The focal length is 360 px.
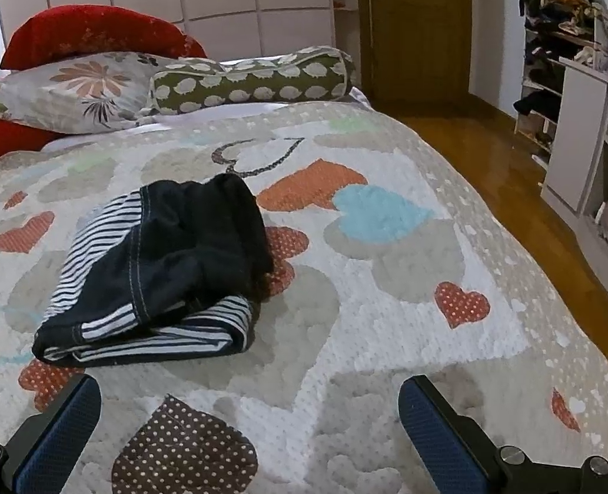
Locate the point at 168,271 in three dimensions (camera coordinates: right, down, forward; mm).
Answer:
(-84, 15, 214)

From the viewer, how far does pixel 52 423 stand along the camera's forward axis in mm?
69

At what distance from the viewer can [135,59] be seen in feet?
2.520

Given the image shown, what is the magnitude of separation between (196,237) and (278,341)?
0.091 m

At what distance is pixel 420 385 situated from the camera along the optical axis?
3.87 inches

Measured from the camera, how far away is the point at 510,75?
2.155 m

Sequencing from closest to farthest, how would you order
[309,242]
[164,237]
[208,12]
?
[164,237]
[309,242]
[208,12]

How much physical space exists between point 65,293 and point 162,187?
111 millimetres

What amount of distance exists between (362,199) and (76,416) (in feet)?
1.036

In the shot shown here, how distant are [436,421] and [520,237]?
4.666 feet

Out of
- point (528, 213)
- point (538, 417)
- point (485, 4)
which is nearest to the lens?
point (538, 417)

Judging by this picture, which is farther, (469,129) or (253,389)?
(469,129)

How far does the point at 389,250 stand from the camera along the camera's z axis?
0.297m

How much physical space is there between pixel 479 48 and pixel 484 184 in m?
1.688

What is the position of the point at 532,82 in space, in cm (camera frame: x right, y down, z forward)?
(135.0, -95.1, 162.4)

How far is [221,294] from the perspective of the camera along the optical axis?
0.733 feet

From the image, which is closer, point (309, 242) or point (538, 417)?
point (538, 417)

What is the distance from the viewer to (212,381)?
7.85 inches

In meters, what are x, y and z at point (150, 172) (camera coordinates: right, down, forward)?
(-0.201, -0.103, 0.444)

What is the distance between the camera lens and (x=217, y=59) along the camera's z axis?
6.271 feet

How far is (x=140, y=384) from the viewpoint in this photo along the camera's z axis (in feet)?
0.641

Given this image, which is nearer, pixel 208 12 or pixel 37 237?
pixel 37 237
